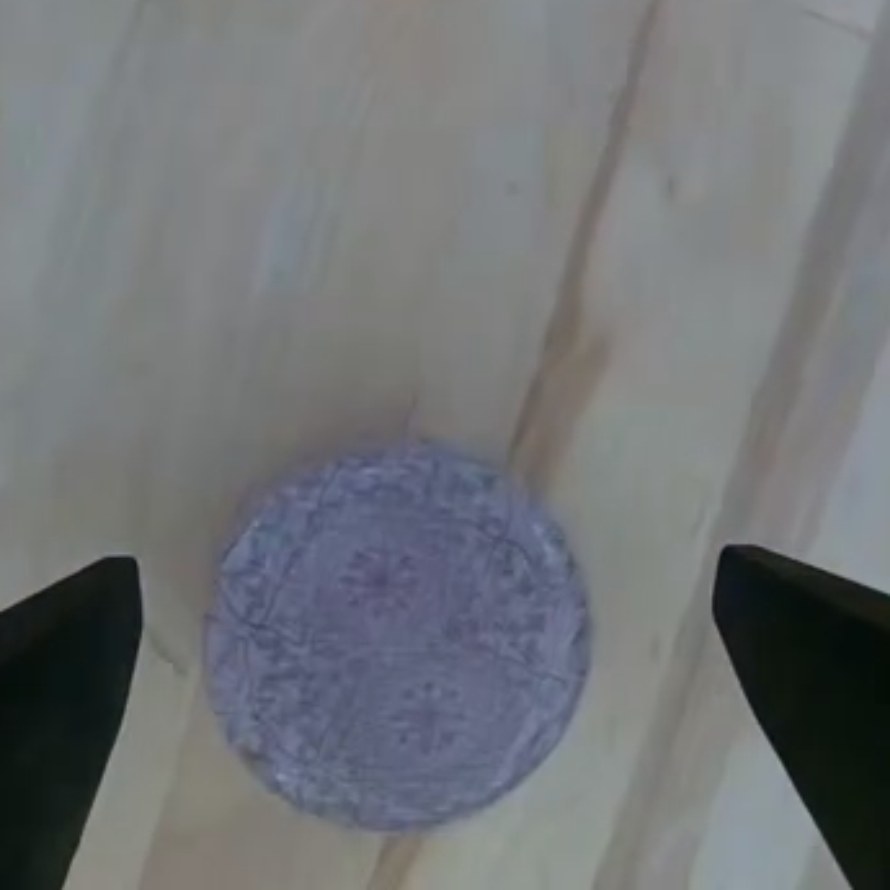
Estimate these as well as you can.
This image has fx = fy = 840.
shift to point the gripper at the purple patterned round tin at 403,625	left 1 mm / down 15 mm
forward distance from the gripper tips along the gripper's axis to the purple patterned round tin at 403,625	13 mm
